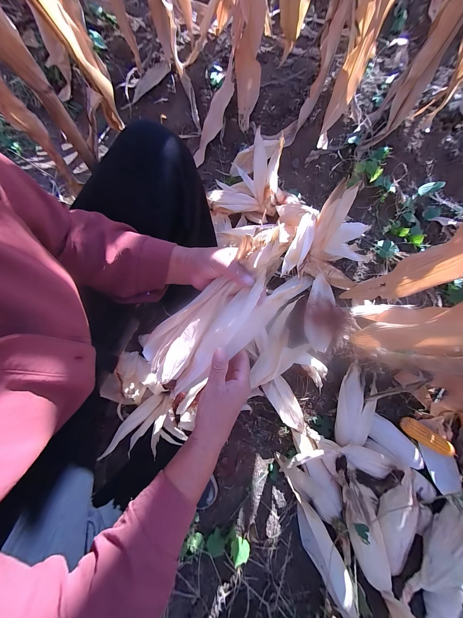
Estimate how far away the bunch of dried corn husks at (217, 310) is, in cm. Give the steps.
Edges: (150, 365), (287, 234)
True size ≈ 26.1 cm
Size in pixels = √((287 − 150)² + (365 − 234)²) = 190 px
Focal length ≈ 210 px
Distance from the camera = focal length × true size / size in pixels = 210 × 26.1 / 190 = 28.8 cm
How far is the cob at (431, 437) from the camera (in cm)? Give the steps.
Edges: (400, 420), (454, 455)
True size ≈ 17.6 cm
Size in pixels = √((454 − 400)² + (455 − 420)²) = 64 px
Distance from the camera = focal length × true size / size in pixels = 210 × 17.6 / 64 = 57.8 cm
